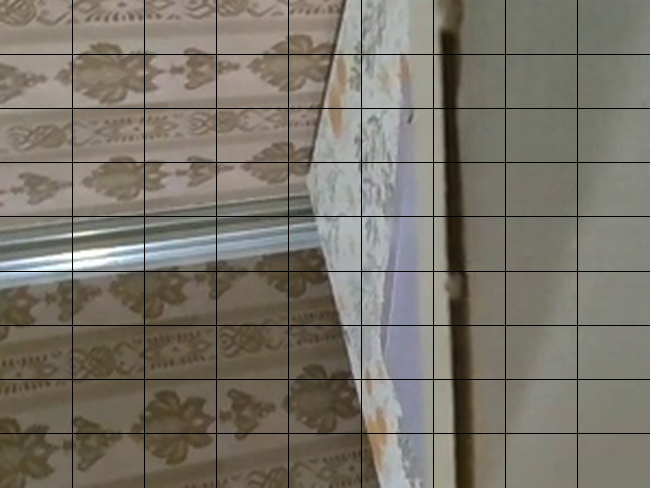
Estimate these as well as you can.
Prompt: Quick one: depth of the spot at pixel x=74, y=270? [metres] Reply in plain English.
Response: 0.819 meters or so.

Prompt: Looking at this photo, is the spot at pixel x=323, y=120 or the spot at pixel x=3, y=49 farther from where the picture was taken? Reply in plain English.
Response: The spot at pixel x=323, y=120 is deeper.

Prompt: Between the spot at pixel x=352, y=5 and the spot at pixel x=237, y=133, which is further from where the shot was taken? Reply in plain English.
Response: The farther one is the spot at pixel x=237, y=133.

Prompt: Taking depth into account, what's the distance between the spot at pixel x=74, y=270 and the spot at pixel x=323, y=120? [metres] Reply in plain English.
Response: That's roughly 0.282 meters.

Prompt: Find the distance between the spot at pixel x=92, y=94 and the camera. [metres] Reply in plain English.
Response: The camera is 0.663 meters from the spot at pixel x=92, y=94.

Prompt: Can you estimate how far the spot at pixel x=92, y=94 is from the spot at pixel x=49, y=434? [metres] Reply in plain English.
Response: That's roughly 0.298 meters.

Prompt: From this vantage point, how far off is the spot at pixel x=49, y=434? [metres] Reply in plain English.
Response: About 0.758 meters.

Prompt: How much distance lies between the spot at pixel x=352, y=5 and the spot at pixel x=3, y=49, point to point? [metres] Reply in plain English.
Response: Around 0.234 meters, point to point.

